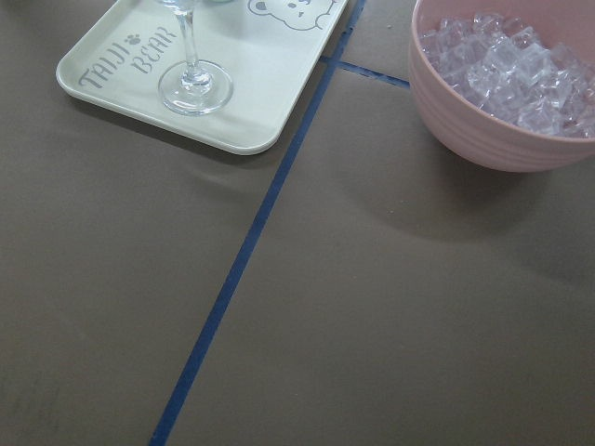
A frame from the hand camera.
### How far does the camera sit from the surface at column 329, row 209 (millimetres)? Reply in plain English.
In camera coordinates, the surface at column 329, row 209 has a depth of 366mm.

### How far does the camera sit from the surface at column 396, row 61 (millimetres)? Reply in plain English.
In camera coordinates, the surface at column 396, row 61 has a depth of 456mm.

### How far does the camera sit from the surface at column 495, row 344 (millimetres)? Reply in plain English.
In camera coordinates, the surface at column 495, row 344 has a depth of 321mm.

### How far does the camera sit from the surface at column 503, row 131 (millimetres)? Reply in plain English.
In camera coordinates, the surface at column 503, row 131 has a depth of 304mm.

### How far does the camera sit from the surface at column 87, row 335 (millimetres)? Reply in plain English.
In camera coordinates, the surface at column 87, row 335 has a depth of 303mm.

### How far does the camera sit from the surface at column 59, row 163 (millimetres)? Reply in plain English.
In camera coordinates, the surface at column 59, row 163 has a depth of 368mm.

